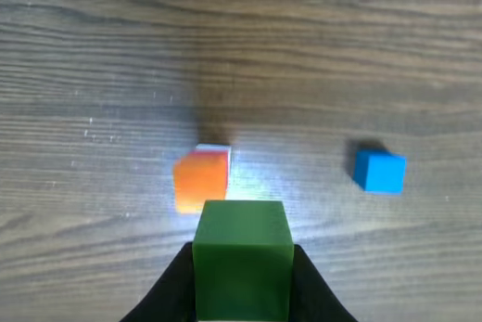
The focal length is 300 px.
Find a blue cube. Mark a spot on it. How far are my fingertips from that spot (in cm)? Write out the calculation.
Where the fingertips would meet: pixel (239, 261), depth ≈ 9.9 cm
Blue cube: pixel (379, 172), depth ≈ 21.4 cm
Forward = object depth - fingertip depth = 21.4 - 9.9 = 11.5 cm
Right of the fingertips ≈ 9.9 cm
Down from the fingertips ≈ -2.8 cm
Distance = sqrt(forward^2 + right^2 + down^2) = sqrt(11.5^2 + 9.9^2 + (-2.8)^2) = 15.4 cm
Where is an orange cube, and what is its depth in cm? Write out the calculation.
Position in the image: (200, 180)
Edges: (172, 177), (227, 180)
Size in the image = sqrt((227 - 172)^2 + (180 - 177)^2) = 55 px
Actual size ≈ 3.1 cm
Distance from the camera = focal length * actual size / size in the image = 300 * 3.1 / 55 = 16.9 cm
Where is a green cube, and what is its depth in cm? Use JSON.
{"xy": [242, 248], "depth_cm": 8.3}
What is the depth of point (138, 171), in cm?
24.3
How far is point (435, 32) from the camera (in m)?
0.218
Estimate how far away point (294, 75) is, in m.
0.225
